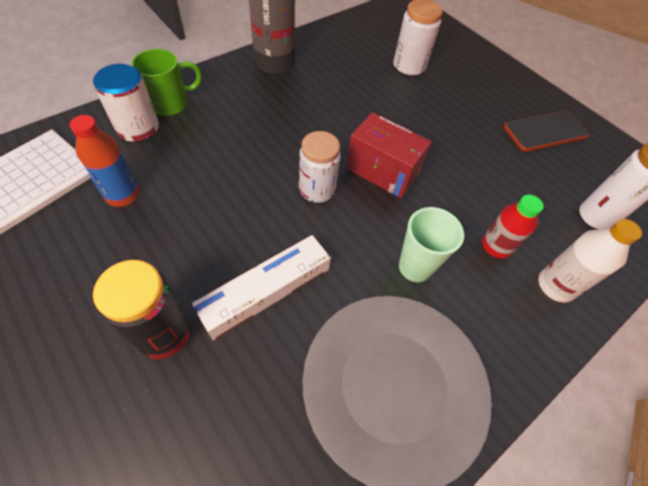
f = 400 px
closer one? the mug at pixel [166, 84] / the jar at pixel [319, 166] Between the jar at pixel [319, 166] and the mug at pixel [166, 84], the nearer to the camera turns out to be the jar.
closer one? the point at [126, 137] / the point at [391, 405] Between the point at [391, 405] and the point at [126, 137], the nearer to the camera turns out to be the point at [391, 405].
closer one? the point at [125, 117] / the plate at pixel [397, 394] Between the plate at pixel [397, 394] and the point at [125, 117], the nearer to the camera turns out to be the plate at pixel [397, 394].
closer one? the point at [321, 166] / the point at [629, 374] Between the point at [629, 374] and the point at [321, 166], the nearer to the camera turns out to be the point at [321, 166].
closer one? the point at [479, 404] / the cup at pixel [432, 237] Between the cup at pixel [432, 237] and the point at [479, 404], the nearer to the camera turns out to be the point at [479, 404].
From the cup at pixel [432, 237], how far is the plate at pixel [397, 394]? Measured point to point, the cup at pixel [432, 237] and the plate at pixel [397, 394] are 22.8 cm apart.
